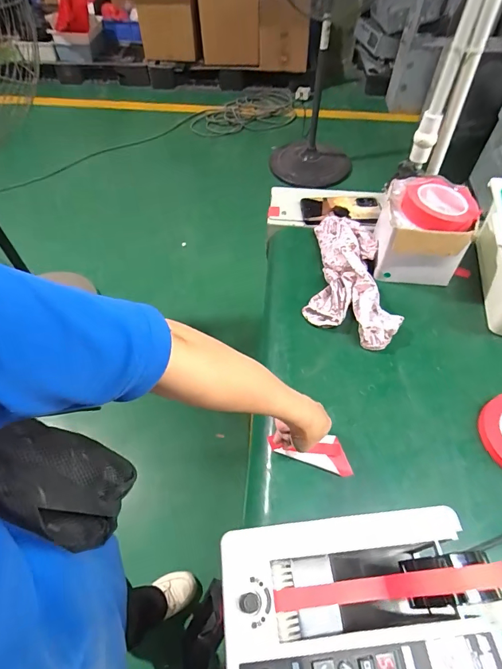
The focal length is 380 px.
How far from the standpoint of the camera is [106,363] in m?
0.24

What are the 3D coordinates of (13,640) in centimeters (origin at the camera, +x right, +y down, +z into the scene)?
(-14.8, 19.1, 23.9)

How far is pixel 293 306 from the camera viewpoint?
2.156ft

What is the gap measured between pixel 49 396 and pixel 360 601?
0.948 feet

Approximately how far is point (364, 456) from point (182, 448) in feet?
2.70

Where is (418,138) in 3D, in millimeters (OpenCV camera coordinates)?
(297, -348, 680)

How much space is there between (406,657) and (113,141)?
2664mm

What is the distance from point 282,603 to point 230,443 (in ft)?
3.06

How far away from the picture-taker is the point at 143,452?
120.0cm

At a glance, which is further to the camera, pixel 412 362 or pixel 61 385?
pixel 412 362

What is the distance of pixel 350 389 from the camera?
0.56m

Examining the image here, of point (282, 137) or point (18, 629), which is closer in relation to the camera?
point (18, 629)

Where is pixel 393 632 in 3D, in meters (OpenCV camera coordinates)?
(0.107, 0.224, 0.289)

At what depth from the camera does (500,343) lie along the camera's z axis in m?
0.62

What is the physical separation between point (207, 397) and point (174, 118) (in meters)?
2.67

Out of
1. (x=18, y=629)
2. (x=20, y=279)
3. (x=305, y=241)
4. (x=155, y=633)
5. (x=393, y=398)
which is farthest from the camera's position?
(x=155, y=633)

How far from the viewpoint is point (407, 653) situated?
281 millimetres

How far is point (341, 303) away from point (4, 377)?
51.5 cm

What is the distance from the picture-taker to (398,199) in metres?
0.63

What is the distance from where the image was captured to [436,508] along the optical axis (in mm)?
342

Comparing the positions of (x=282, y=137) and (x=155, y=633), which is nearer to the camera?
(x=155, y=633)

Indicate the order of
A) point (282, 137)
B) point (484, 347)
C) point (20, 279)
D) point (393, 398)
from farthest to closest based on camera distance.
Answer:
point (282, 137), point (484, 347), point (393, 398), point (20, 279)

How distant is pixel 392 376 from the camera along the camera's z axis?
1.904 feet
